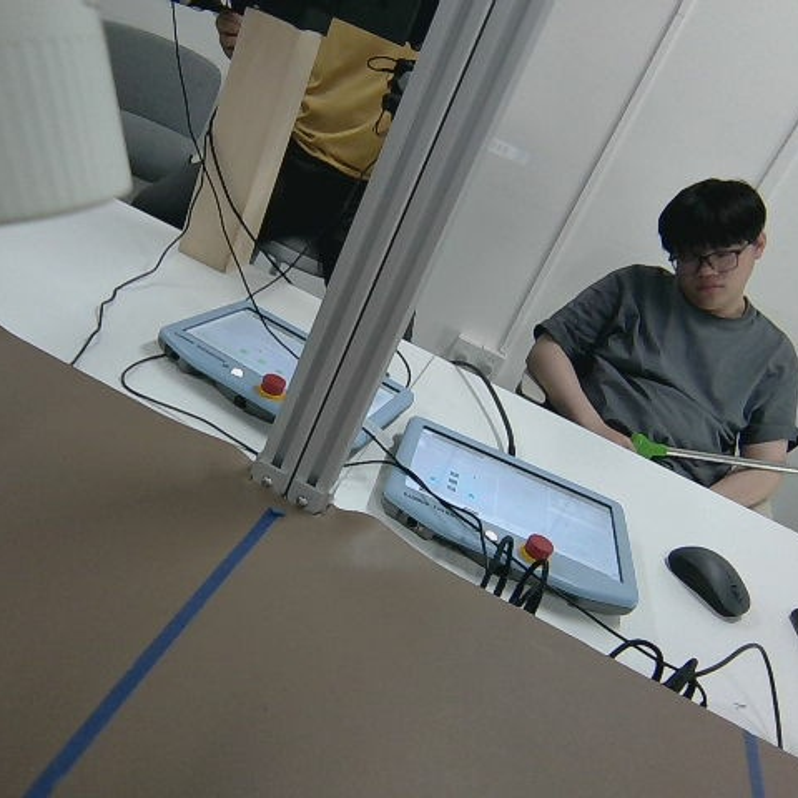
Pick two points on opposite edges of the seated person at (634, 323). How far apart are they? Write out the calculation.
True size ≈ 50.3 cm
Opposite edges: (536, 326), (771, 321)
Size in the image = √((771 - 536)² + (326 - 321)²) = 235 px
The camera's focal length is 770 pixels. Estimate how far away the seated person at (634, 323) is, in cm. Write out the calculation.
Depth = focal length · true size / size in the image = 770 · 50.3 / 235 = 164.8 cm
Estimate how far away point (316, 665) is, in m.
0.49
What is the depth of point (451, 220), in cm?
51.6
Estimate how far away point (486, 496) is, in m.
0.90
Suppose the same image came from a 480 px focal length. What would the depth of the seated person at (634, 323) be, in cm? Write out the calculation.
Depth = focal length · true size / size in the image = 480 · 50.3 / 235 = 102.7 cm
